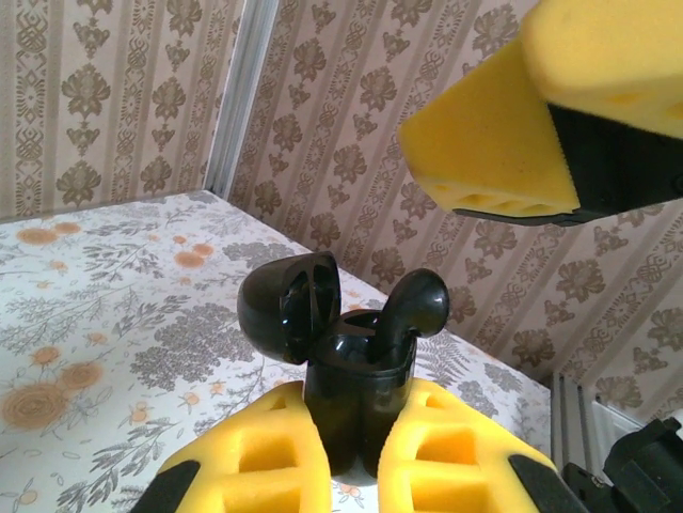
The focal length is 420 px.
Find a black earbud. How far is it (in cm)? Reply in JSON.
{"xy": [416, 309], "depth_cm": 8.7}
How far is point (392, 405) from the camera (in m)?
0.079
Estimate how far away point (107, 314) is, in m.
0.444
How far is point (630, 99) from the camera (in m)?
0.065
